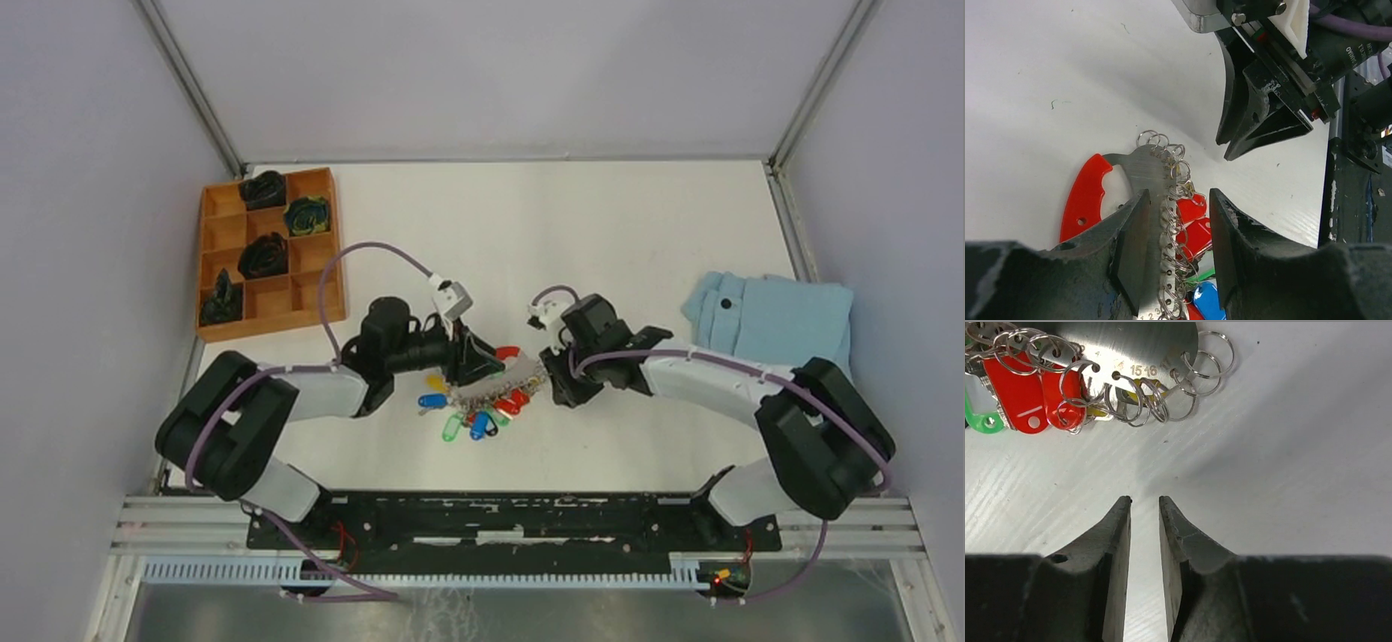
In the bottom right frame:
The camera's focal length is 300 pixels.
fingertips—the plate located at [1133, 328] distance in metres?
0.081 metres
